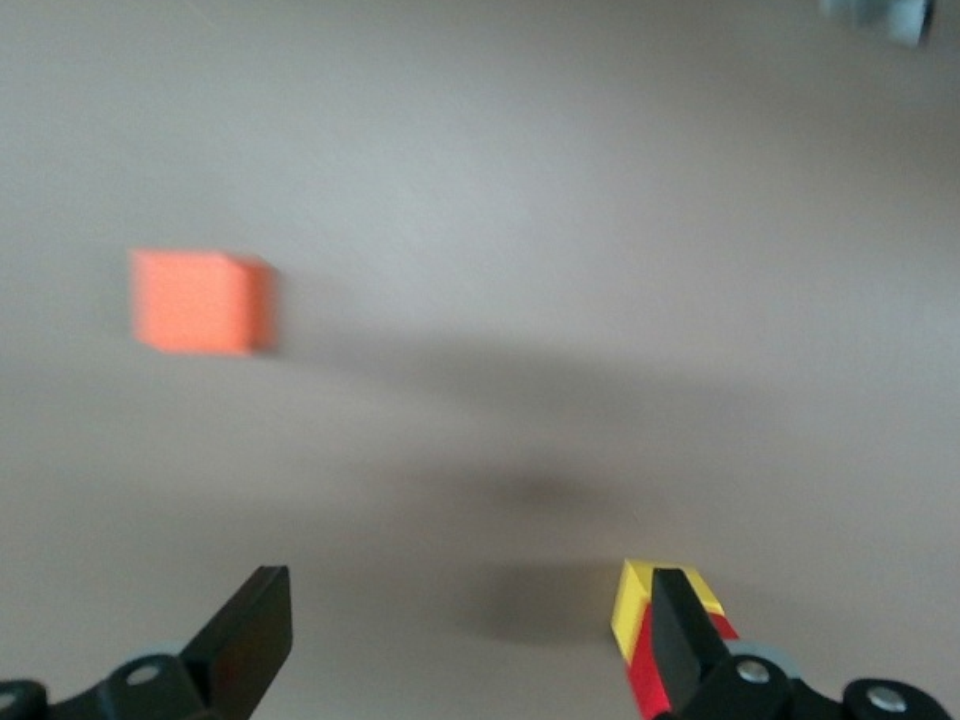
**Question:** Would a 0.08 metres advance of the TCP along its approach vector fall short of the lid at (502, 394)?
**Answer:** I don't see the lid anywhere in the frame.

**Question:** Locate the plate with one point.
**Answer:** The camera can't see the plate from here.

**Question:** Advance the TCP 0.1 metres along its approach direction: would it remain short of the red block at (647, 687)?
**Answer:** yep

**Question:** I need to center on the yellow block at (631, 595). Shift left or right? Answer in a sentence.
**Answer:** For the yellow block at (631, 595), it's right.

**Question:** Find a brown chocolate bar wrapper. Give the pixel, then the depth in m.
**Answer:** I can't find the brown chocolate bar wrapper in this picture.

